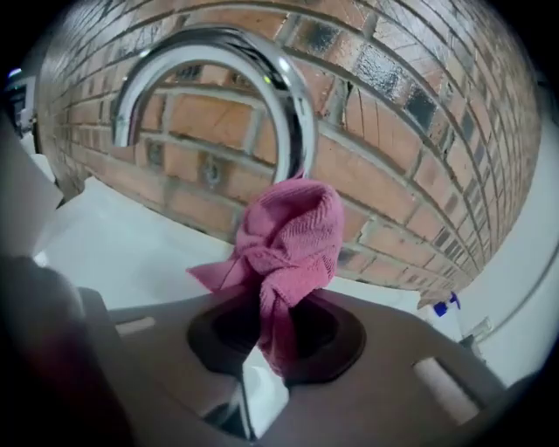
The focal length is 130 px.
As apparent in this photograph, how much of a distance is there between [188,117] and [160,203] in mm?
152

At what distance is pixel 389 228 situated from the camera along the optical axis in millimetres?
174

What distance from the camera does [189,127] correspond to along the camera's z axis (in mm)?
118

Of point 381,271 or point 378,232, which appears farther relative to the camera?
point 381,271

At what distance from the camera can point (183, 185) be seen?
0.160 m

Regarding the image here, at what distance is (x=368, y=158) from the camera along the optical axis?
0.413 ft

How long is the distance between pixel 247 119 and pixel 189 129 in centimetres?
7.4

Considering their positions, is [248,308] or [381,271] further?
[381,271]

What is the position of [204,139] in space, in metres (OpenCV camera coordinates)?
(-0.088, -0.094, 0.126)

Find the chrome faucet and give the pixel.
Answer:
[261,62]

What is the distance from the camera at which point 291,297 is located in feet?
0.274

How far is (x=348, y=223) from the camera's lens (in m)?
0.175

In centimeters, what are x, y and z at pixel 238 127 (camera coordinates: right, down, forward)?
(-4.4, -9.8, 11.9)

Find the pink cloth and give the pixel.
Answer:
[287,235]

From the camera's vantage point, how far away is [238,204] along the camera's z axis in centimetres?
17.2

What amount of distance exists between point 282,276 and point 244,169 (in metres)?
0.123

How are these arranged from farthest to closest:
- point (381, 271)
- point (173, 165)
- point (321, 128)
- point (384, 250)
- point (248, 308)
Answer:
point (381, 271) → point (384, 250) → point (173, 165) → point (321, 128) → point (248, 308)

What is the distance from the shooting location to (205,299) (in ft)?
0.222

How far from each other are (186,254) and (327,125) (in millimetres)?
255
